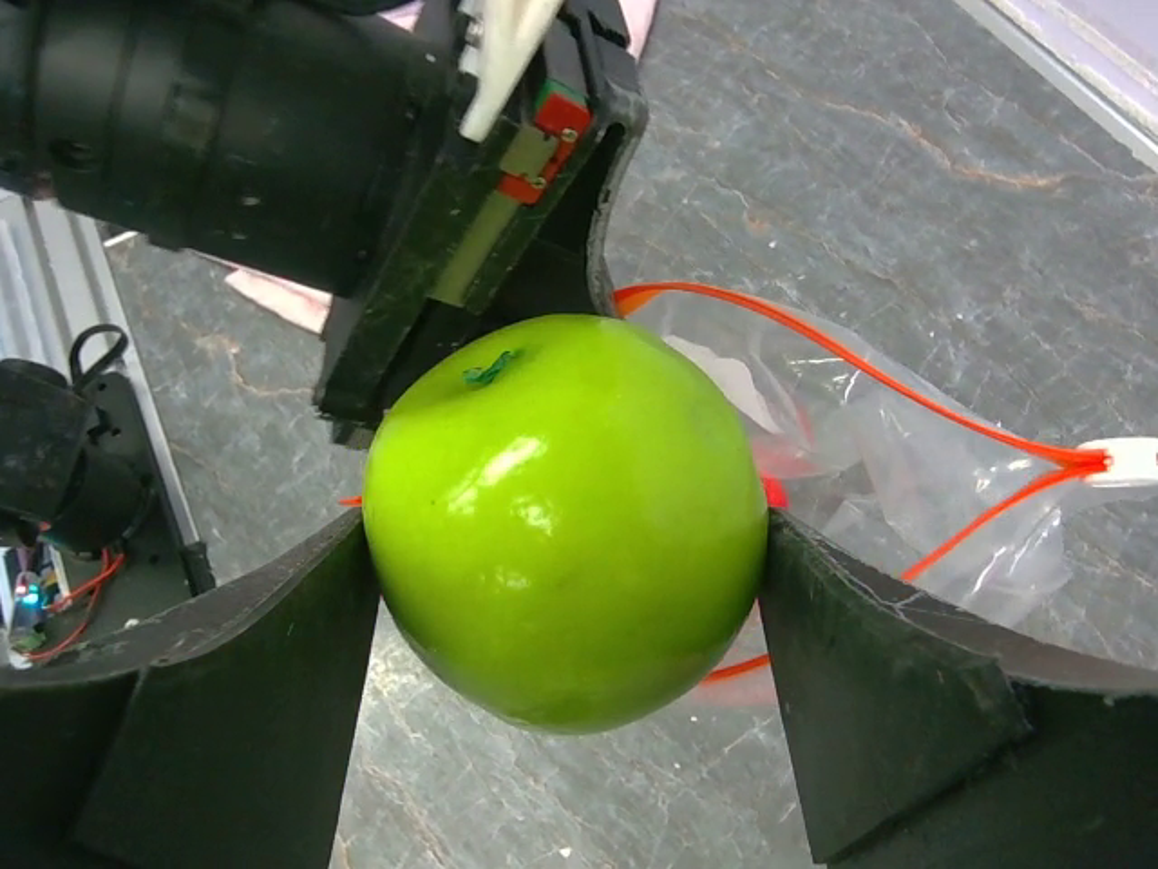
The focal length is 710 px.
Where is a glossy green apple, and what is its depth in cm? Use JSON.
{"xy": [565, 506], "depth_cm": 10.9}
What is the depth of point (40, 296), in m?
0.53
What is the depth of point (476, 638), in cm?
11.3
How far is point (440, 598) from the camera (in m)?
0.11
